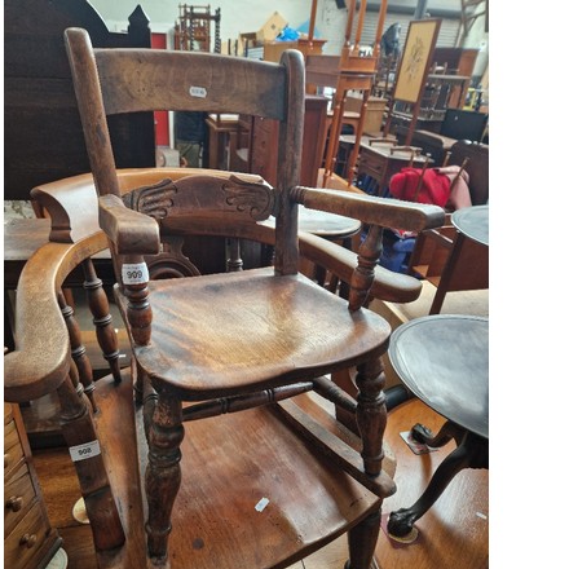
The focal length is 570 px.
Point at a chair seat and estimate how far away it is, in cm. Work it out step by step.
Location: (224, 499)
Edges: (118, 504), (376, 497)
Size in the image = sqrt((376 - 118)**2 + (504 - 497)**2) = 258 px
Real size ~ 38.0 cm
Distance from the camera = focal length * real size / size in the image = 570 * 38.0 / 258 = 84.0 cm
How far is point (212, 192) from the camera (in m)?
0.909
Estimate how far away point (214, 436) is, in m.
0.958
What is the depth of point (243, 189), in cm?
93.1
